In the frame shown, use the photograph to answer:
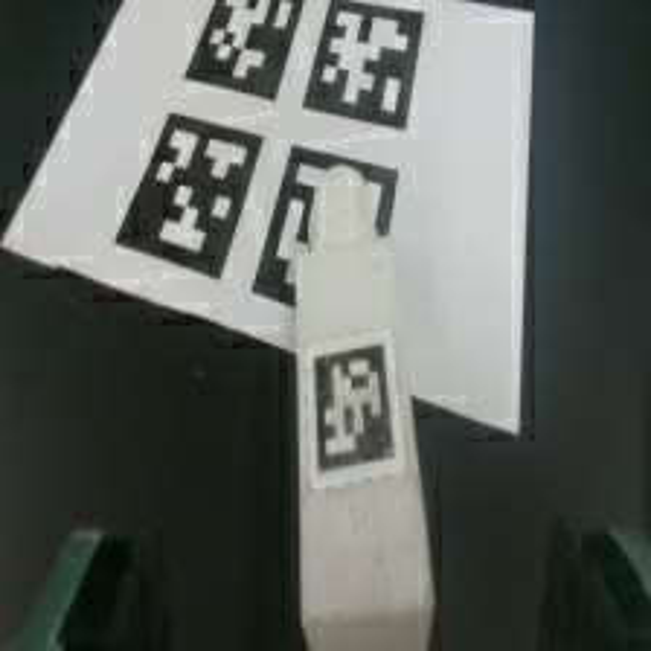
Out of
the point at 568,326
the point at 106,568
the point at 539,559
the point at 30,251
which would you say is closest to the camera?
the point at 106,568

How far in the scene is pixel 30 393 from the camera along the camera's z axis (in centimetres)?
16.8

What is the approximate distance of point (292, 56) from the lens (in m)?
0.222

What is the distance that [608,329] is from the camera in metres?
0.157

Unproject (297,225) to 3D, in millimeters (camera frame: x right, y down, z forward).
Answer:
(-13, -22, 185)

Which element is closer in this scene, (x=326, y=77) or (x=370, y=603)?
(x=370, y=603)

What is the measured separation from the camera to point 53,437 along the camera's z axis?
0.161 metres

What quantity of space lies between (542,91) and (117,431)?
187mm

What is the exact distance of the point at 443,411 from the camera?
0.497ft

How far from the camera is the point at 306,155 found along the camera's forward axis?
198 mm

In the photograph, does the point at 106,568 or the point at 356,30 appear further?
the point at 356,30

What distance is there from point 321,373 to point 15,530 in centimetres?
10.8

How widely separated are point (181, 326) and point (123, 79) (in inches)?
3.87

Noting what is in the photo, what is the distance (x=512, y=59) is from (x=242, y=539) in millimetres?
165

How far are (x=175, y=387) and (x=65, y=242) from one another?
0.070m

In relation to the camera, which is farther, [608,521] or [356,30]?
[356,30]

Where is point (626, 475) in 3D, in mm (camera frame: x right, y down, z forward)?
(89, 26, 139)

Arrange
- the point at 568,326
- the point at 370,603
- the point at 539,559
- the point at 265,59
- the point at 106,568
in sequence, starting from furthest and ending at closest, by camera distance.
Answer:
the point at 265,59, the point at 568,326, the point at 539,559, the point at 370,603, the point at 106,568

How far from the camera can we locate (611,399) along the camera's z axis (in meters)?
0.148

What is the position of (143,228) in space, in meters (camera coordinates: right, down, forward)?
(-0.078, -0.022, 0.192)

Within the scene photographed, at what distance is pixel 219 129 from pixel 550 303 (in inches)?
5.65

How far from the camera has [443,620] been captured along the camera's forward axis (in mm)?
129

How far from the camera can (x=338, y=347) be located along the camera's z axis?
0.128 m
